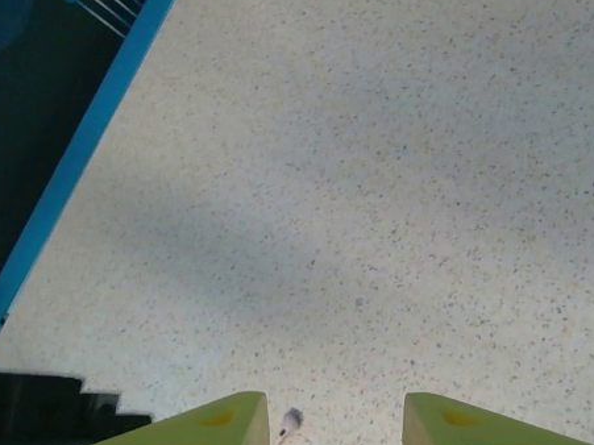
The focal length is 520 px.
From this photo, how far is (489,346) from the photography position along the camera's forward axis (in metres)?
0.402

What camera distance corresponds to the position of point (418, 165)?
1.576 feet

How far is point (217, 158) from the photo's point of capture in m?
0.608

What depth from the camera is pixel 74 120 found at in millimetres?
772

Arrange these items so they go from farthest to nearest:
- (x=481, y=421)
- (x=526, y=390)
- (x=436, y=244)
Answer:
(x=436, y=244) → (x=526, y=390) → (x=481, y=421)

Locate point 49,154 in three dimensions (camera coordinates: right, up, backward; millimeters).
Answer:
(-356, 98, -761)

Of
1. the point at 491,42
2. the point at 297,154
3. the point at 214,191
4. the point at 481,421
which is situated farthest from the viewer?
the point at 214,191

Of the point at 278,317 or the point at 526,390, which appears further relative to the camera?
the point at 278,317

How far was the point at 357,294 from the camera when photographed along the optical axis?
1.546 feet

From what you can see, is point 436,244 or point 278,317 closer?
point 436,244

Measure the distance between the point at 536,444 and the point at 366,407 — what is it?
0.390 m

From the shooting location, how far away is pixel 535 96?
1.460 ft

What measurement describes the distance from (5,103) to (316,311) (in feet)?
1.678

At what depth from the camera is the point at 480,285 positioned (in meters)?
0.420

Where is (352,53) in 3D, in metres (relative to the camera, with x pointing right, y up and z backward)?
(0.061, 0.184, -0.559)

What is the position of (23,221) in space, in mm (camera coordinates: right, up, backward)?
(-396, 1, -766)

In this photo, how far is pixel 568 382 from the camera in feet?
1.207

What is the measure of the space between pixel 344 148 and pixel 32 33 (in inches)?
18.09

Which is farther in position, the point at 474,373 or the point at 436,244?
the point at 436,244

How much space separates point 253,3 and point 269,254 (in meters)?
0.340

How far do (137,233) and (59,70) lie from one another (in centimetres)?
28.1

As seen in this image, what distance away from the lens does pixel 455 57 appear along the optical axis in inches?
19.54

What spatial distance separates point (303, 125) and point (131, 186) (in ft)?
0.815
